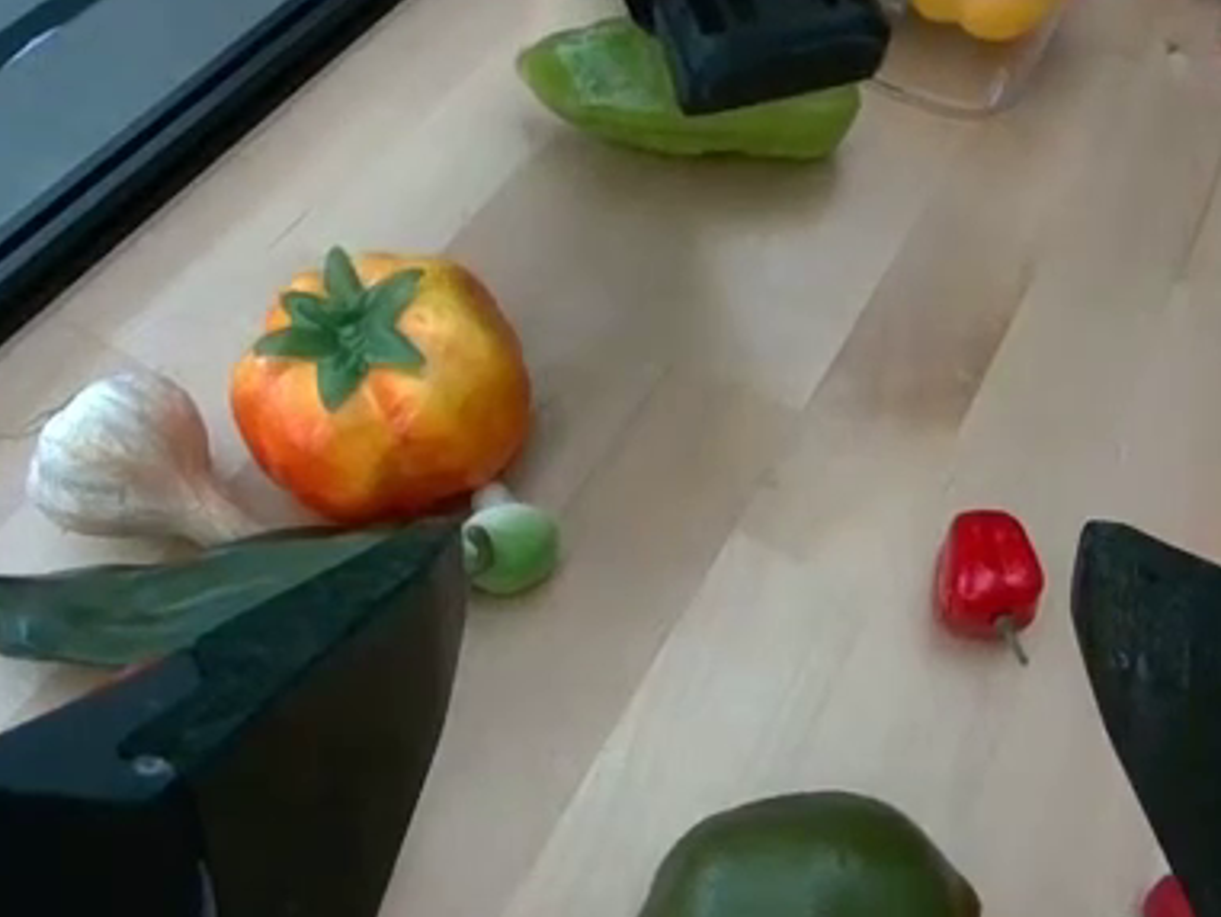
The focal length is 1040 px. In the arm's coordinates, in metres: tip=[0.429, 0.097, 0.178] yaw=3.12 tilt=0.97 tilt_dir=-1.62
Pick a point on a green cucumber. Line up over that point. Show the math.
Green cucumber: pixel (132, 597)
Where the gripper would land: (707, 859)
Error right in the image: about -0.147 m
Error up in the image: about 0.061 m
Image right, in the arm's axes = (cos(yaw), sin(yaw)) = (cos(3.12), sin(3.12)) = (-1.000, 0.022)
Image up, in the arm's axes = (-sin(yaw), cos(yaw)) = (-0.022, -1.000)
Move = error right * image right + error up * image up = -0.147 * (-1.000, 0.022) + 0.061 * (-0.022, -1.000) = (0.146, -0.064) m
Target = tip + move = (0.429, 0.097) + (0.146, -0.064) = (0.575, 0.033) m
Distance to move = sqrt(0.146^2 + (-0.064)^2) = 0.159 m
Lined up to begin with (within 0.02 m)? 0.159 >= 0.02, so no
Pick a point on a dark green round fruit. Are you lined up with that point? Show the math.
Dark green round fruit: pixel (809, 873)
Where the gripper would land: (707, 859)
Error right in the image: about 0.022 m
Error up in the image: about -0.005 m
Image right, in the arm's axes = (cos(yaw), sin(yaw)) = (cos(3.12), sin(3.12)) = (-1.000, 0.022)
Image up, in the arm's axes = (-sin(yaw), cos(yaw)) = (-0.022, -1.000)
Move = error right * image right + error up * image up = 0.022 * (-1.000, 0.022) + (-0.005) * (-0.022, -1.000) = (-0.022, 0.005) m
Target = tip + move = (0.429, 0.097) + (-0.022, 0.005) = (0.407, 0.102) m
Distance to move = sqrt((-0.022)^2 + 0.005^2) = 0.023 m
Lined up (within 0.02 m)? 0.023 >= 0.02, so no
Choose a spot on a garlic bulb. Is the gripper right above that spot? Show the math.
Garlic bulb: pixel (126, 453)
Where the gripper would land: (707, 859)
Error right in the image: about -0.157 m
Error up in the image: about 0.099 m
Image right, in the arm's axes = (cos(yaw), sin(yaw)) = (cos(3.12), sin(3.12)) = (-1.000, 0.022)
Image up, in the arm's axes = (-sin(yaw), cos(yaw)) = (-0.022, -1.000)
Move = error right * image right + error up * image up = -0.157 * (-1.000, 0.022) + 0.099 * (-0.022, -1.000) = (0.155, -0.102) m
Target = tip + move = (0.429, 0.097) + (0.155, -0.102) = (0.584, -0.005) m
Distance to move = sqrt(0.155^2 + (-0.102)^2) = 0.186 m
Lined up (within 0.02 m)? 0.186 >= 0.02, so no
